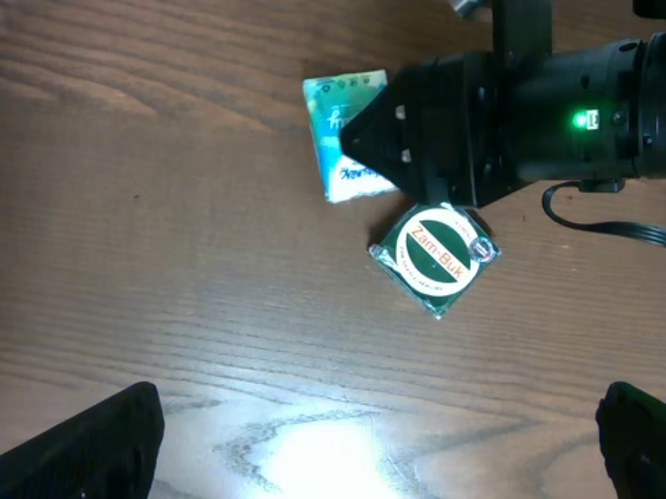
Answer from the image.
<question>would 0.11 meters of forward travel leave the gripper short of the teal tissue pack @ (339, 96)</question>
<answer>Yes</answer>
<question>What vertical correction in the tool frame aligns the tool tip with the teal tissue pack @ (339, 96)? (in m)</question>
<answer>Up: 0.036 meters</answer>
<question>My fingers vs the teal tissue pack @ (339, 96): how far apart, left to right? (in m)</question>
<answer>Left: 0.024 meters</answer>
